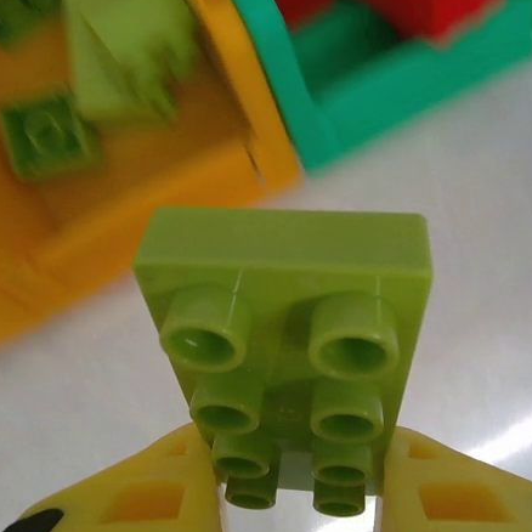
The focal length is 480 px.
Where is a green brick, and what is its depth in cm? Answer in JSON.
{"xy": [50, 141], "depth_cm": 19.8}
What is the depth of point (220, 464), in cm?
7.8
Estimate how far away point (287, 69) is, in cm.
15.7
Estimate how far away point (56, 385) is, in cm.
22.6
